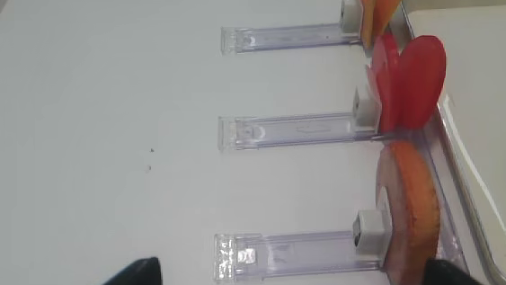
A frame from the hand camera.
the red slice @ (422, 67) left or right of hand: Right.
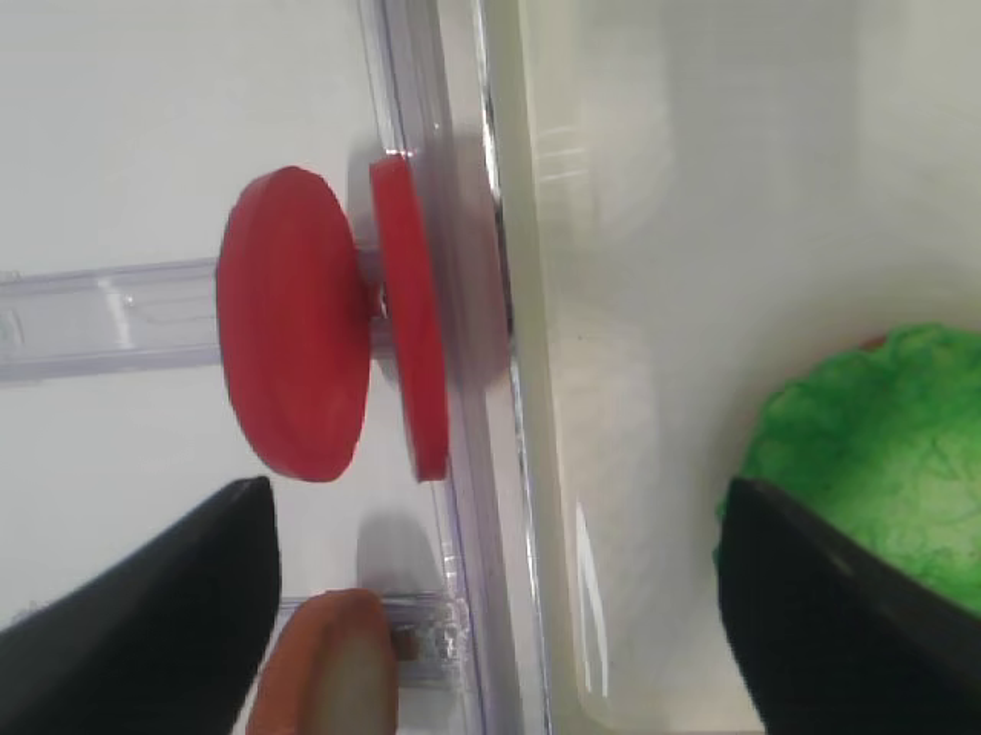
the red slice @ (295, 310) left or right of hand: Left.
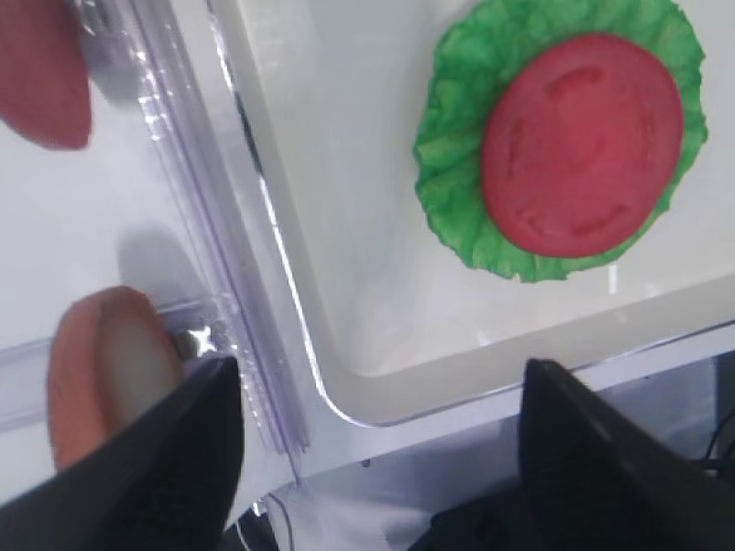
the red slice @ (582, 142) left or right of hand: Right.
